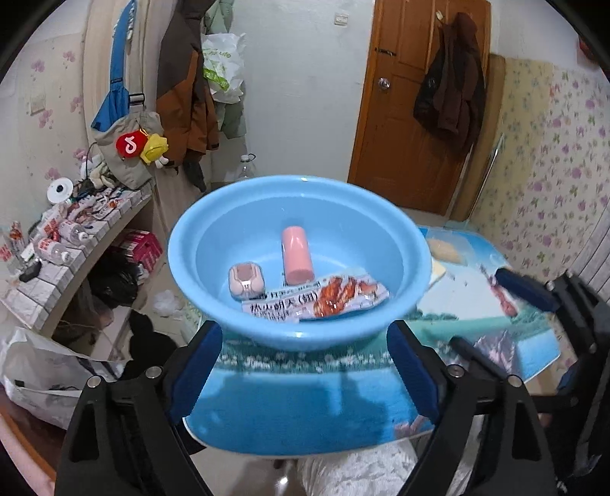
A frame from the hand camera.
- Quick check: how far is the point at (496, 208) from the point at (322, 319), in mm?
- ~1642 millimetres
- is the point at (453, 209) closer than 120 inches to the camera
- yes
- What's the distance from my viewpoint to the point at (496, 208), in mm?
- ~1167 millimetres
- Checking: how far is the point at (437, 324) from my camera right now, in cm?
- ~25.6 centimetres
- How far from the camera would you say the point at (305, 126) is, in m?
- ~1.345 metres
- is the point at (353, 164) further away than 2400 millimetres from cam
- no
